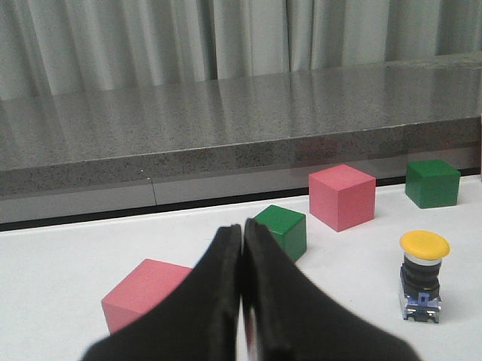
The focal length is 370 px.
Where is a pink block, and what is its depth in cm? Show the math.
Pixel: (342, 191)
Edges: (309, 197), (374, 197)
Span in pixels = 374 - 309 = 65 px
Actual span: about 8.2 cm
Distance = focal length * actual span / span in pixels = 370 * 8.2 / 65 = 46.7 cm
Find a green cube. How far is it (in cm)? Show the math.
Pixel: (287, 225)
Edges: (269, 205), (306, 245)
Span in pixels = sqrt((306 - 269)^2 + (245 - 205)^2) = 54 px
Actual span: about 6.2 cm
Distance = focal length * actual span / span in pixels = 370 * 6.2 / 54 = 42.5 cm
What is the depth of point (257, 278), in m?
0.09
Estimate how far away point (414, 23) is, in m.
1.15
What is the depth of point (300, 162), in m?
0.54
